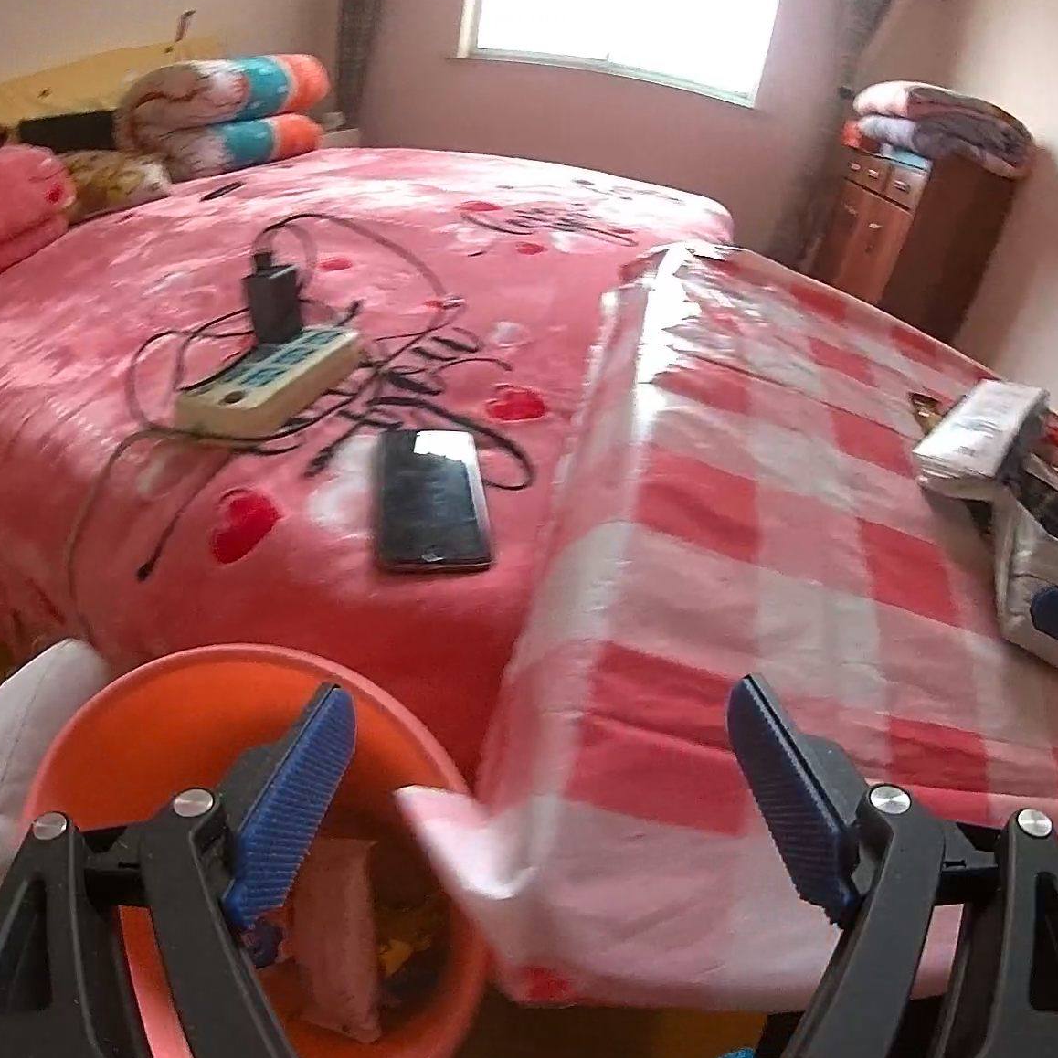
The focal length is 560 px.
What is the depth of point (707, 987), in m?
0.109
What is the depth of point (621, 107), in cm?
201.6
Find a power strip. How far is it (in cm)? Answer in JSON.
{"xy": [271, 385], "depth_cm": 38.3}
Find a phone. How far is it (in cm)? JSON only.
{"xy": [428, 480], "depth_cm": 35.8}
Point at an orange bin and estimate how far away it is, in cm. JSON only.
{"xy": [170, 726], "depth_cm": 22.1}
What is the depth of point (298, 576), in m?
0.293
